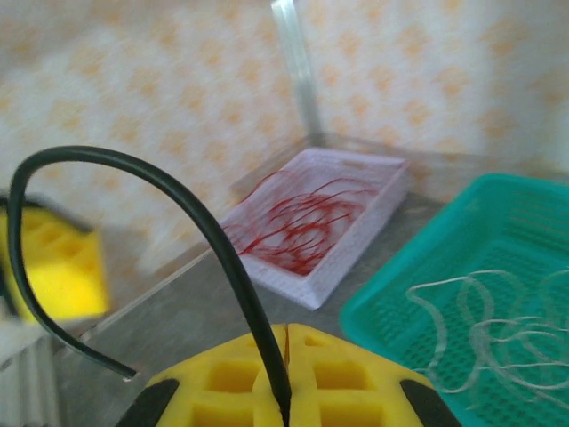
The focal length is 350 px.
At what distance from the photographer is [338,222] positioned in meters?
0.69

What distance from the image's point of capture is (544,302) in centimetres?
44.6

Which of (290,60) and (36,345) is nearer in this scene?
(36,345)

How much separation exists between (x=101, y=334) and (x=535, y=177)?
0.78 metres

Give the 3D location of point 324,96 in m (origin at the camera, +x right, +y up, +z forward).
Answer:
(0.084, 0.267, 0.812)

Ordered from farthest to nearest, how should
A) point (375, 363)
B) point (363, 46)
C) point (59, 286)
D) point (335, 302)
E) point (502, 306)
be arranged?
1. point (363, 46)
2. point (335, 302)
3. point (502, 306)
4. point (59, 286)
5. point (375, 363)

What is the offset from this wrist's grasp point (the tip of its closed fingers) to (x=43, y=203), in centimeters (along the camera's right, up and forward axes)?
(-12.2, 3.9, 7.7)

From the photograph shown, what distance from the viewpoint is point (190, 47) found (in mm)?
658

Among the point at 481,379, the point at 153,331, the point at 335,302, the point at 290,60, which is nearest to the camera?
the point at 481,379

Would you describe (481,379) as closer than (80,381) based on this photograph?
Yes

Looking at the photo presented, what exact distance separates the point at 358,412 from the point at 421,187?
707mm

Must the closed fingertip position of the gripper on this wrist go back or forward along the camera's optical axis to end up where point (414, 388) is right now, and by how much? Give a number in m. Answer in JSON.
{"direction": "back", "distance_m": 0.033}

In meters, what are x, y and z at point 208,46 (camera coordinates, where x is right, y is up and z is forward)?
(-0.156, 0.321, 0.677)

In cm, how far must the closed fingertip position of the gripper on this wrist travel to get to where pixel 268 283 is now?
50.9

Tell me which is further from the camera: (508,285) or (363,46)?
(363,46)

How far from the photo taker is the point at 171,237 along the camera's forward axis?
2.513 ft

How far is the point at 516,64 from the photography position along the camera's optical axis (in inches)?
18.30

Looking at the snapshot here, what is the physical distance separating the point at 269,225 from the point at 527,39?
1.702 feet

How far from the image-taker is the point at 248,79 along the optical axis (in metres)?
0.75

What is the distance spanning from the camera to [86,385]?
549 millimetres

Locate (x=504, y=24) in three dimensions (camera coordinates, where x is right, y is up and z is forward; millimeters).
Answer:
(284, 244, 451)

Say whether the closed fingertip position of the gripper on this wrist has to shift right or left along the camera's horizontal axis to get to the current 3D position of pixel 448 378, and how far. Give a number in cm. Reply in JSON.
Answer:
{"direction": "right", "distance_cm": 18.9}

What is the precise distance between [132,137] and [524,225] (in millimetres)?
681

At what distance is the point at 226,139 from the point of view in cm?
76.6

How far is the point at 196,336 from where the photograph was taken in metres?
0.57

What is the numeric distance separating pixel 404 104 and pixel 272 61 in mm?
311

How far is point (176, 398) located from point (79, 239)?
5.06 inches
